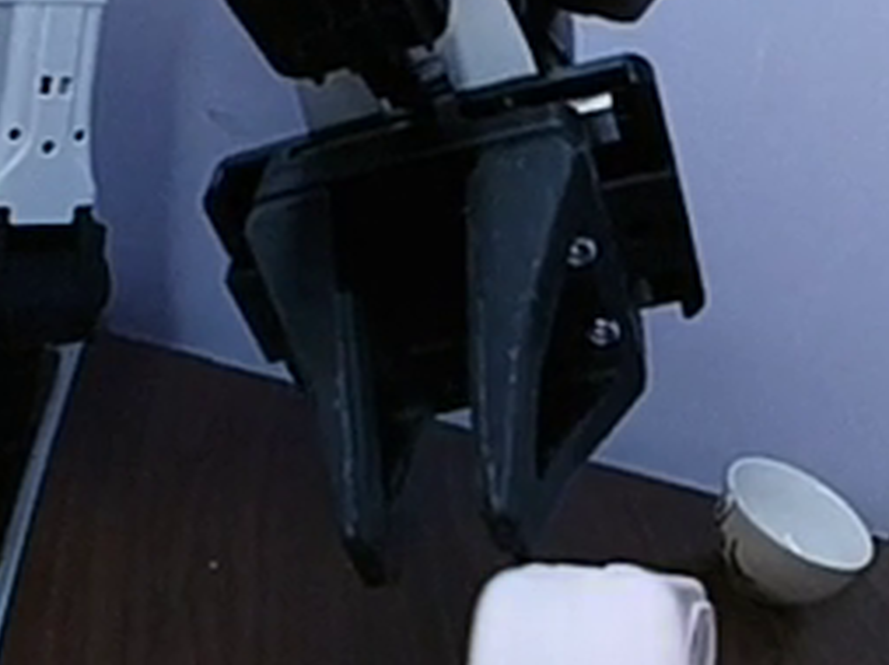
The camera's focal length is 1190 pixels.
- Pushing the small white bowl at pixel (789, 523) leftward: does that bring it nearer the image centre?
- Yes.
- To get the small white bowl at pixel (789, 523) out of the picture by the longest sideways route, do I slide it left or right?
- Left.
